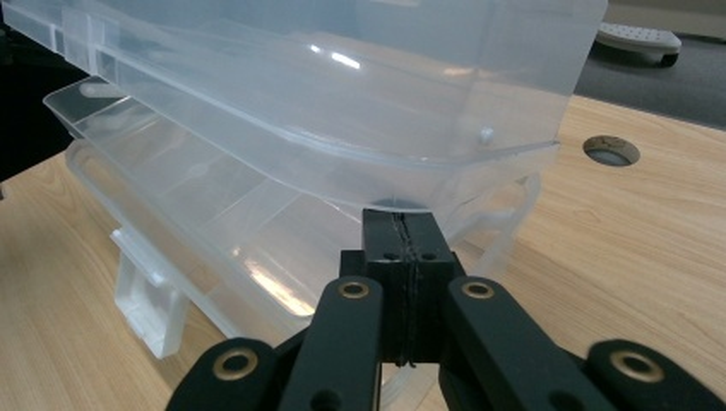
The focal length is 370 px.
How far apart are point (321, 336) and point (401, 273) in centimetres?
2.8

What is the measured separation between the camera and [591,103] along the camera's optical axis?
0.428 m

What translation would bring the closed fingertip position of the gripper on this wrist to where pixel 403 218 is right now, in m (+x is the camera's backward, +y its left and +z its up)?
(-0.002, -0.004, 0.002)

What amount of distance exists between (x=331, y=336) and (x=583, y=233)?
1.007 feet

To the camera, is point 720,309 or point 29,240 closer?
point 720,309

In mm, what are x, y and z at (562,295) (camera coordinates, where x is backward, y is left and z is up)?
(-269, -146, -66)

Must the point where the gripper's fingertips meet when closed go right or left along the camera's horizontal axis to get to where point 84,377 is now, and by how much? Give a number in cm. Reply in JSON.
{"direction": "left", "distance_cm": 21.0}

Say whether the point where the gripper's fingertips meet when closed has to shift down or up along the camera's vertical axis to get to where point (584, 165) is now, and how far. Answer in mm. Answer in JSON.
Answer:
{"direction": "up", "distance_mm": 45}

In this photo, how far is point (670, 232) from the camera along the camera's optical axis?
0.296 metres

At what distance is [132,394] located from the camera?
10.06 inches

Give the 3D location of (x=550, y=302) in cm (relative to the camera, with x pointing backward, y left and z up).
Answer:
(-26.6, -13.5, -7.0)

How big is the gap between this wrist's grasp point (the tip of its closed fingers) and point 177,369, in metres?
0.235

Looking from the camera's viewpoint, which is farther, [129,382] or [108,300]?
[108,300]

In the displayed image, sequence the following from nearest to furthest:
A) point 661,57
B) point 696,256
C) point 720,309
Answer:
1. point 720,309
2. point 696,256
3. point 661,57

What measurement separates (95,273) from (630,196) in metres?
0.485

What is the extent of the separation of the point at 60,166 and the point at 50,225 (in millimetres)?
115

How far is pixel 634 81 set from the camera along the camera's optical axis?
4.833ft

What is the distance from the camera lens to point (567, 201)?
0.330 meters

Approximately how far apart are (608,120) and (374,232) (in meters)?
0.418

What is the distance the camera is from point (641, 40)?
1495 mm

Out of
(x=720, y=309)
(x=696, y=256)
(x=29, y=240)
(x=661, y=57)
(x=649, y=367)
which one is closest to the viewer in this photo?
(x=649, y=367)

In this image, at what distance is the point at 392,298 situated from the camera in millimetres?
83

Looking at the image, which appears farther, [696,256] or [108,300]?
[108,300]

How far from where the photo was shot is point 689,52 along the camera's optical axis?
1.571m

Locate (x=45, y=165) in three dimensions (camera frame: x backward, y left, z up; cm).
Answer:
(-47.2, 40.5, 5.1)

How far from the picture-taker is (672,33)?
4.906 ft

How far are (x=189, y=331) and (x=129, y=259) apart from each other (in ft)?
0.262
